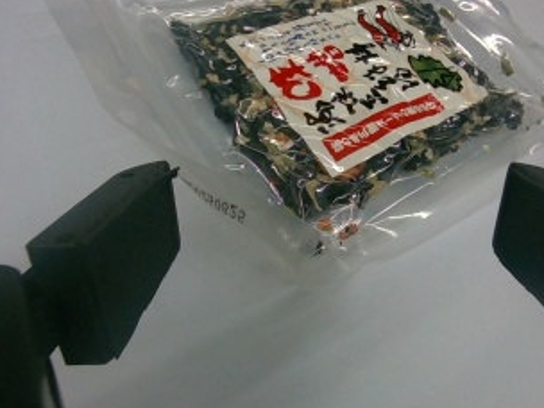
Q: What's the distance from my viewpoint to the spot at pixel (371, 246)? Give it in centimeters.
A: 17.6 cm
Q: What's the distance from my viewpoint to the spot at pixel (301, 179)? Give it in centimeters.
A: 17.5 cm
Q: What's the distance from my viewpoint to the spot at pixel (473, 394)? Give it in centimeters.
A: 15.0 cm
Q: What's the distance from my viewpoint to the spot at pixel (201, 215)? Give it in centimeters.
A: 17.4 cm
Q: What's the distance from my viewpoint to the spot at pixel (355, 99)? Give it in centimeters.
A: 19.9 cm
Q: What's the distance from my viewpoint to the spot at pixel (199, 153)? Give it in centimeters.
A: 17.9 cm
